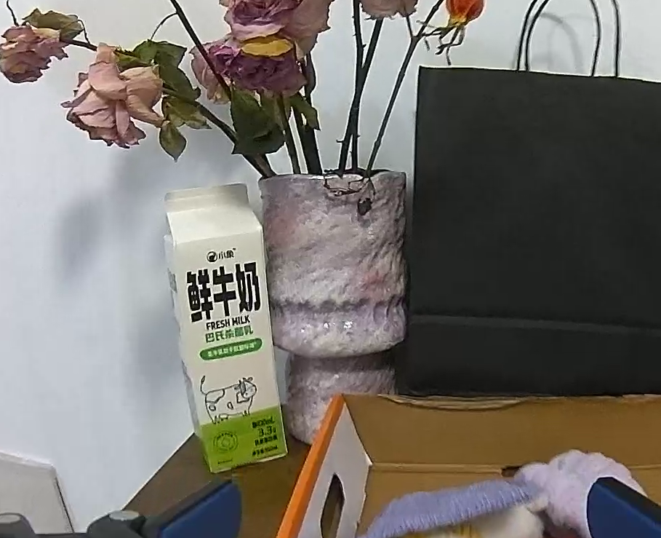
Question: If I'm looking through this camera, how far away is point 16,73? Answer in cm. Leave out the unit.
Answer: 40.2

Question: How far is point 291,253 from where the picture was taken? Answer in cm. Leave out the unit.
Answer: 43.2

Question: Taking 83 cm as the threshold, is point 118,15 beyond it from the camera?
Answer: No.

Question: point 249,241 further from lens than point 156,288
Answer: No.

